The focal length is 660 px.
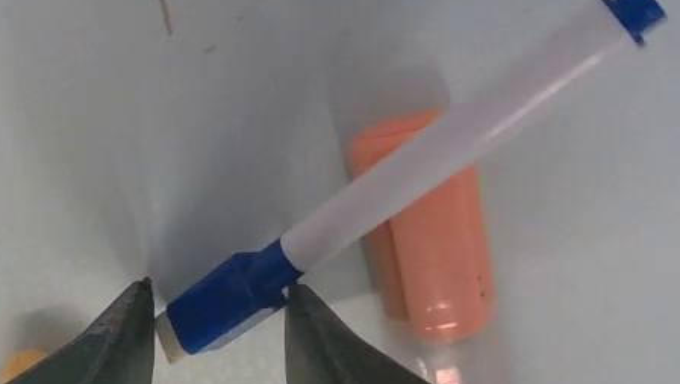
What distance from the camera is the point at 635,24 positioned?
11.4cm

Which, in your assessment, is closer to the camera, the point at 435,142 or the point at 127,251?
the point at 435,142

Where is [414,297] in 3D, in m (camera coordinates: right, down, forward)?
(0.014, 0.022, 0.137)

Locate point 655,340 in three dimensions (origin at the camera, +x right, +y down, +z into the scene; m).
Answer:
(0.071, 0.035, 0.163)

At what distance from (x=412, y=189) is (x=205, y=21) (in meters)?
0.053

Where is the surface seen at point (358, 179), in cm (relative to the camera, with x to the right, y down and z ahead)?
(0.3, -0.2, 13.2)

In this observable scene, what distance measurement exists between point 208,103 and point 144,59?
0.053ft

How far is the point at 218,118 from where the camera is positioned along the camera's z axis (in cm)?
13.8

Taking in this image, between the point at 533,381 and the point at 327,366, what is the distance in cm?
8.5

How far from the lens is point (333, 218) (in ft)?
0.430

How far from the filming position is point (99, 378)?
0.279ft

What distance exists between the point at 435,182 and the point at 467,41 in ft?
0.103

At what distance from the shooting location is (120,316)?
0.369 ft

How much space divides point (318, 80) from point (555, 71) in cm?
4.4

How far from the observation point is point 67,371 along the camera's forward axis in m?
0.087

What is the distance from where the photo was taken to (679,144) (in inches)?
5.87

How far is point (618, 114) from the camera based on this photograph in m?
0.146

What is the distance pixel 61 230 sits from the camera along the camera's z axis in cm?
14.1

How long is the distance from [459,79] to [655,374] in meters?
0.086
